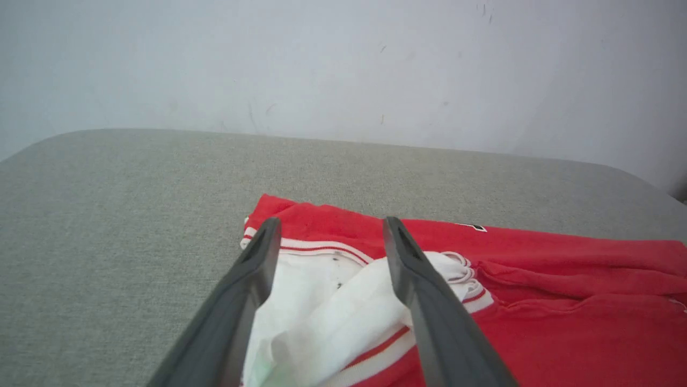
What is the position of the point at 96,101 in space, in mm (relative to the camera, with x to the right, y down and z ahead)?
(-455, -160, 476)

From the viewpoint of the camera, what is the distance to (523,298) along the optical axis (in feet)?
0.607

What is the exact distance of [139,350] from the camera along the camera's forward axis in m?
0.146

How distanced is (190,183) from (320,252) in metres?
0.172

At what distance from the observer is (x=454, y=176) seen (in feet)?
1.113

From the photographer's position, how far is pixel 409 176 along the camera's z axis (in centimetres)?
32.6

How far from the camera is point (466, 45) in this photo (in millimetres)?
471

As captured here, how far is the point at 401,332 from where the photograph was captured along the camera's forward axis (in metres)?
0.150

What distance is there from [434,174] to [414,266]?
11.10 inches

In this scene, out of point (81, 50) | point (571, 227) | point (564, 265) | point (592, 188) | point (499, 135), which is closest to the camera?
point (564, 265)

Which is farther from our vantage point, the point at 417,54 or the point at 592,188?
the point at 417,54

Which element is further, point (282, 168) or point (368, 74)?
point (368, 74)

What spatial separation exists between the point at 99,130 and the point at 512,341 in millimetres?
535

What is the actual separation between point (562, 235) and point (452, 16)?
38.9 cm

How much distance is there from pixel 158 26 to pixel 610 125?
38.42 inches

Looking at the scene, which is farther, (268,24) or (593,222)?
(268,24)

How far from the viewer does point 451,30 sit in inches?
17.83

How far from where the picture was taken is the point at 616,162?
2.223ft

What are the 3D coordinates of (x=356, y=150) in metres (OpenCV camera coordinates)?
(0.023, -0.052, 0.377)

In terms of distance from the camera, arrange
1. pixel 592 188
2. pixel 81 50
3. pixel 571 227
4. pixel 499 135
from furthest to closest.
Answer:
pixel 499 135, pixel 81 50, pixel 592 188, pixel 571 227

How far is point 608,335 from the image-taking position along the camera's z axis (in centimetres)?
17.2

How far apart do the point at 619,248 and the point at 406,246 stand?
0.285 metres

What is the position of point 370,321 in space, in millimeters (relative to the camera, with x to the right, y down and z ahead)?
(17, 75, 146)
